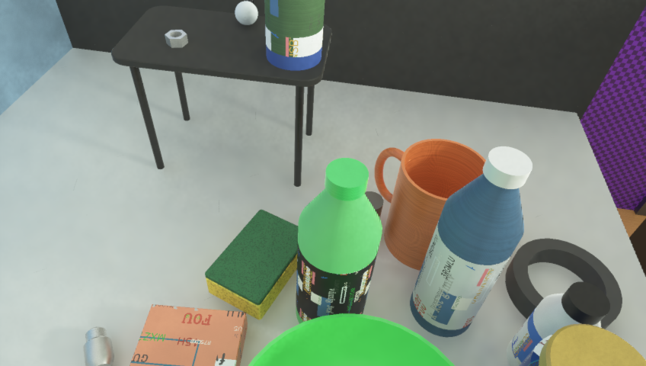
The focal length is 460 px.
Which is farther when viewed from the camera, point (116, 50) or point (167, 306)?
point (116, 50)

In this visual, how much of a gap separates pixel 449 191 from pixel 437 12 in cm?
27.6

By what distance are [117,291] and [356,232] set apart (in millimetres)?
266

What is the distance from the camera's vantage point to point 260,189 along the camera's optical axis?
0.56 metres

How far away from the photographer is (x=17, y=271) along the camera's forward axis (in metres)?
0.46

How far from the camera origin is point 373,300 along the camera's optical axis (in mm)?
461

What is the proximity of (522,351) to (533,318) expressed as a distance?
0.04 m

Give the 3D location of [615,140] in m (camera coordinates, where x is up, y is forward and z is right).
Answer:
(0.121, 1.313, 0.839)

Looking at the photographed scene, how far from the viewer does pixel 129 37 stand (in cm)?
48.6

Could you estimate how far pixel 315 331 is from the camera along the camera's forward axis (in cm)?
37.4

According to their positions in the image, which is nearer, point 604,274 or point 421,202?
point 421,202

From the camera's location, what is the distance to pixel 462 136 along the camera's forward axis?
656 millimetres

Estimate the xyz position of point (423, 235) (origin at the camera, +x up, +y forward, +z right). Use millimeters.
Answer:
(-52, 451, 99)

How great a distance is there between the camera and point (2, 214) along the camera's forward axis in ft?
1.67

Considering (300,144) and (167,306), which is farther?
(300,144)

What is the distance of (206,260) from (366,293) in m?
0.18

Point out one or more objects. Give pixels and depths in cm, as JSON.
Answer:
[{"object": "sponge", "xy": [255, 264], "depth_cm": 44.2}, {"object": "nut", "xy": [176, 38], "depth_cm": 47.0}, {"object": "mug", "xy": [417, 205], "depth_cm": 43.1}]

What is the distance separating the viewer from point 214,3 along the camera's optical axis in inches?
26.48
